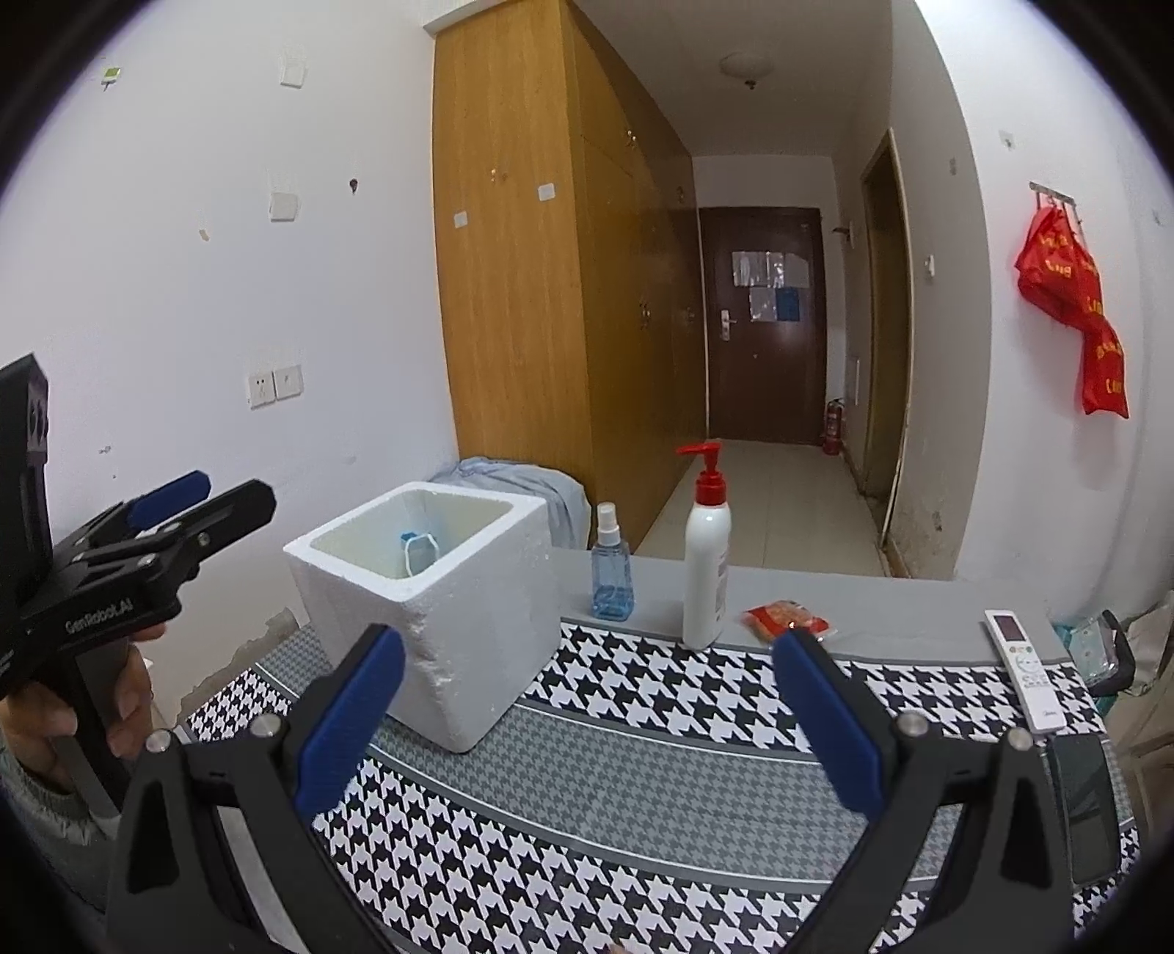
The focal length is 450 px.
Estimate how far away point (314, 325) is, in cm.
106.8
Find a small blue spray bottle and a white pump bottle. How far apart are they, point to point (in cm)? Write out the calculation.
Small blue spray bottle: at (611, 566), depth ≈ 46.1 cm
White pump bottle: at (706, 566), depth ≈ 38.4 cm
Gap across the image ≈ 8.1 cm
Depth gap = 46.1 − 38.4 = 7.7 cm
Straight-line distance = √(gap across the image² + depth gap²) = √(8.1² + 7.7²) = 11.2 cm
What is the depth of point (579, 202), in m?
1.25
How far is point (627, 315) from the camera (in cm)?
176.5
